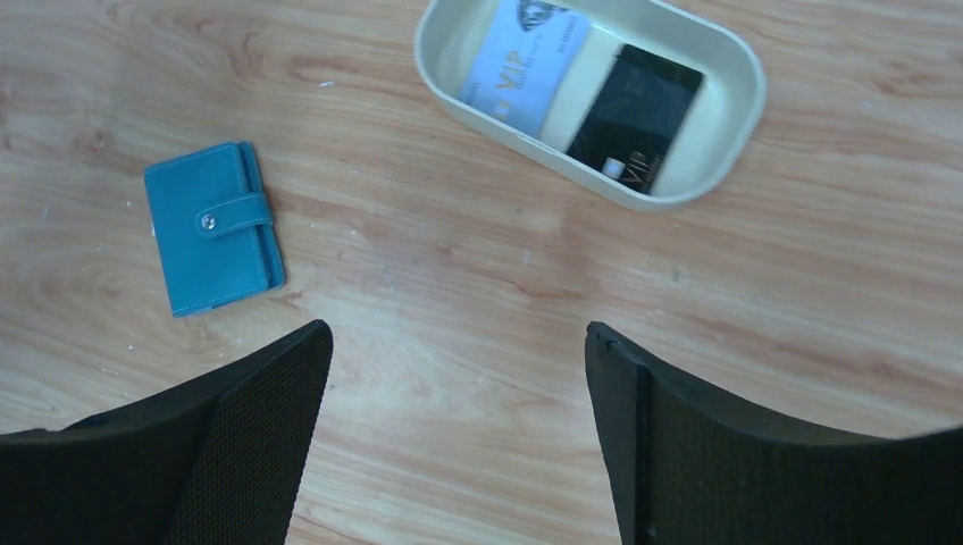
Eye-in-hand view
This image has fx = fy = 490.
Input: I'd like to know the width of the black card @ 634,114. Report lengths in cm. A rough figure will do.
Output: Maybe 5cm.
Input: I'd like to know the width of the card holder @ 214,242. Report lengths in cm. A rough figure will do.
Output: Maybe 8cm.
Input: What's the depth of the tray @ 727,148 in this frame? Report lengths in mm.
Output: That's 270mm.
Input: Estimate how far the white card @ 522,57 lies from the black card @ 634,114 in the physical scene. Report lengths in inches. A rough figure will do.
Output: About 3in apart.
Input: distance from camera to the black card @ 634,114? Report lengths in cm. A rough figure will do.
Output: Close to 30cm.
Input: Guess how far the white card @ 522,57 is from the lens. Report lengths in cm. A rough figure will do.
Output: That's 31cm.
